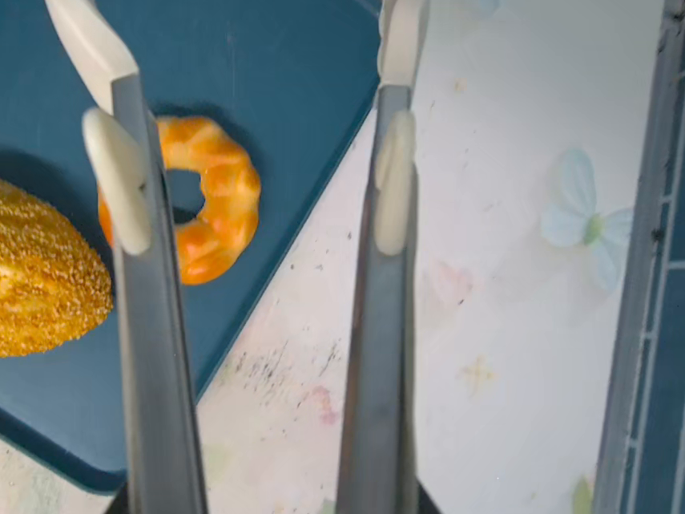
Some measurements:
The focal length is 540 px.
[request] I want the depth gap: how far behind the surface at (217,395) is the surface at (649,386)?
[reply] 18.0 centimetres
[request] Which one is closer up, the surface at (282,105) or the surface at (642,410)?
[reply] the surface at (282,105)
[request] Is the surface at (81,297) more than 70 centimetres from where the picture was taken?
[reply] no
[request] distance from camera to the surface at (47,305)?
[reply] 29.1 centimetres
